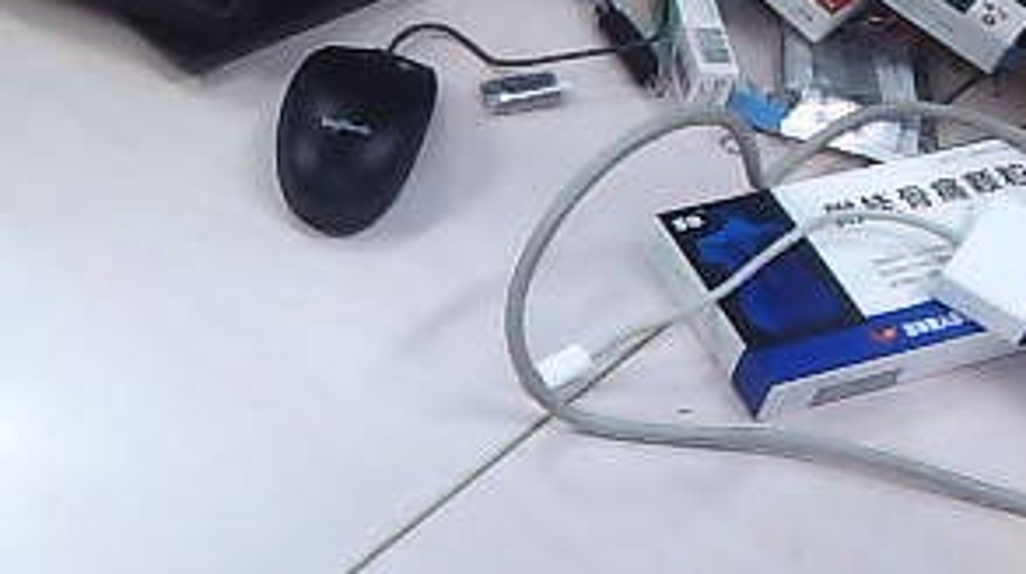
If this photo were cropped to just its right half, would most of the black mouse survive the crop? no
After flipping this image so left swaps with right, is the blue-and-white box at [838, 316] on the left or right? left
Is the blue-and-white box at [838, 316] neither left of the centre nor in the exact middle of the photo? yes
